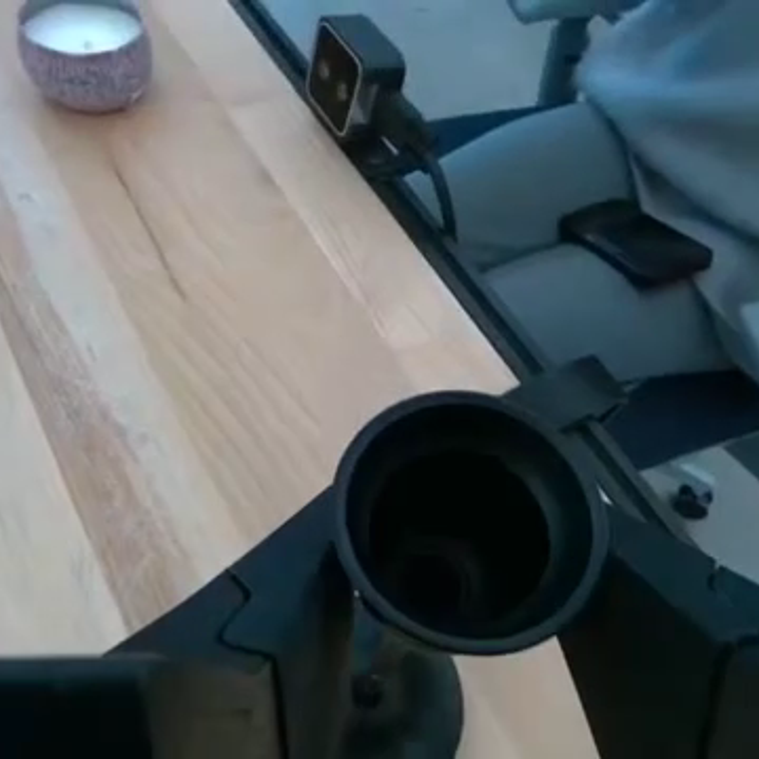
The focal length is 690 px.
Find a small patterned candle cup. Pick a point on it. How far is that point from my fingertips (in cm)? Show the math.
Where the fingertips would meet: at (440, 506), depth ~ 11.0 cm
Small patterned candle cup: at (83, 34), depth ~ 32.7 cm
Ahead = object depth - fingertip depth = 32.7 - 11.0 = 21.7 cm
Right of the fingertips ~ -15.2 cm
Down from the fingertips ~ -18.9 cm
Straight-line distance = sqrt(ahead**2 + right**2 + down**2) = sqrt(21.7**2 + (-15.2)**2 + (-18.9)**2) = 32.5 cm
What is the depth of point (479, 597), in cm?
10.6
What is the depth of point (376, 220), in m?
0.339
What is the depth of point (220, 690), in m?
0.045
